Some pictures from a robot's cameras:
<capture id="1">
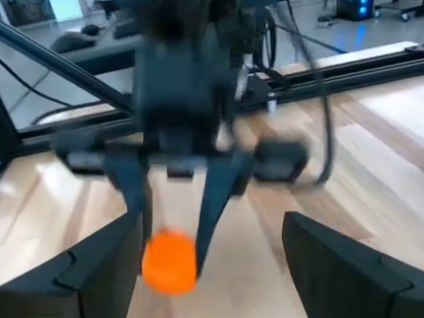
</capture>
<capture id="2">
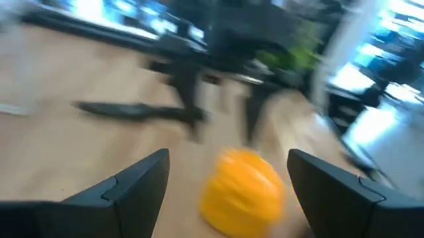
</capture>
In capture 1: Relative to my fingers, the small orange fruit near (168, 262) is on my left.
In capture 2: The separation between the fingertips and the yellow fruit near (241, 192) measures eighty millimetres.
